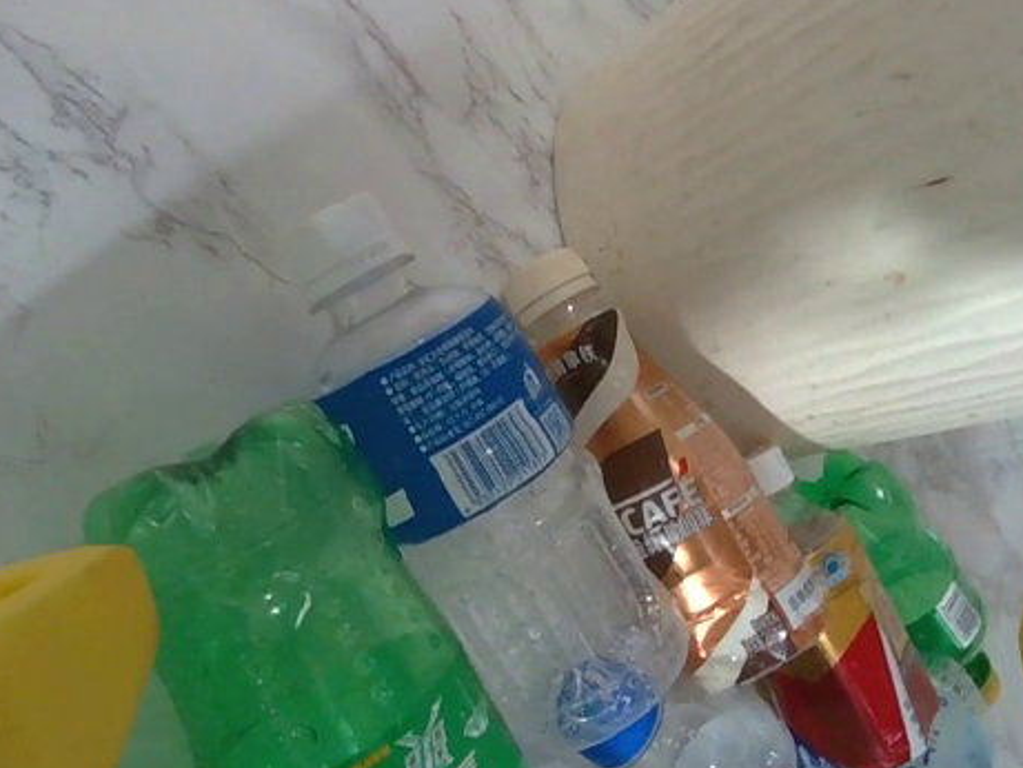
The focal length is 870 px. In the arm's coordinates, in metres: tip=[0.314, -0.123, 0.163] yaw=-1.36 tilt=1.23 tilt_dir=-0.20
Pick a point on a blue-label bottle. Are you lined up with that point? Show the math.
Blue-label bottle: at (471, 465)
Going straight down, the gripper lands at: (58, 698)
Error right in the image ≈ 0.060 m
Error up in the image ≈ 0.058 m
Image right, in the arm's axes = (cos(yaw), sin(yaw)) = (cos(-1.36), sin(-1.36)) = (0.209, -0.978)
Image up, in the arm's axes = (-sin(yaw), cos(yaw)) = (0.978, 0.209)
Move = error right * image right + error up * image up = 0.060 * (0.209, -0.978) + 0.058 * (0.978, 0.209) = (0.069, -0.047) m
Goal = tip + move = (0.314, -0.123) + (0.069, -0.047) = (0.383, -0.170) m
Distance to move = sqrt(0.069^2 + (-0.047)^2) = 0.083 m
Lined up (within 0.02 m)? 0.083 >= 0.02, so no
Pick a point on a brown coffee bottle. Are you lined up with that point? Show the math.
Brown coffee bottle: at (660, 509)
Going straight down, the gripper lands at: (58, 698)
Error right in the image ≈ 0.156 m
Error up in the image ≈ 0.073 m
Image right, in the arm's axes = (cos(yaw), sin(yaw)) = (cos(-1.36), sin(-1.36)) = (0.209, -0.978)
Image up, in the arm's axes = (-sin(yaw), cos(yaw)) = (0.978, 0.209)
Move = error right * image right + error up * image up = 0.156 * (0.209, -0.978) + 0.073 * (0.978, 0.209) = (0.104, -0.137) m
Goal = tip + move = (0.314, -0.123) + (0.104, -0.137) = (0.418, -0.260) m
Distance to move = sqrt(0.104^2 + (-0.137)^2) = 0.172 m
Lined up (within 0.02 m)? 0.172 >= 0.02, so no
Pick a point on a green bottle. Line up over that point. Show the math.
Green bottle: at (316, 686)
Going straight down, the gripper lands at: (58, 698)
Error right in the image ≈ 0.029 m
Error up in the image ≈ 0.002 m
Image right, in the arm's axes = (cos(yaw), sin(yaw)) = (cos(-1.36), sin(-1.36)) = (0.209, -0.978)
Image up, in the arm's axes = (-sin(yaw), cos(yaw)) = (0.978, 0.209)
Move = error right * image right + error up * image up = 0.029 * (0.209, -0.978) + 0.002 * (0.978, 0.209) = (0.008, -0.028) m
Goal = tip + move = (0.314, -0.123) + (0.008, -0.028) = (0.322, -0.151) m
Distance to move = sqrt(0.008^2 + (-0.028)^2) = 0.029 m
Lined up to begin with (within 0.02 m)? 0.029 >= 0.02, so no
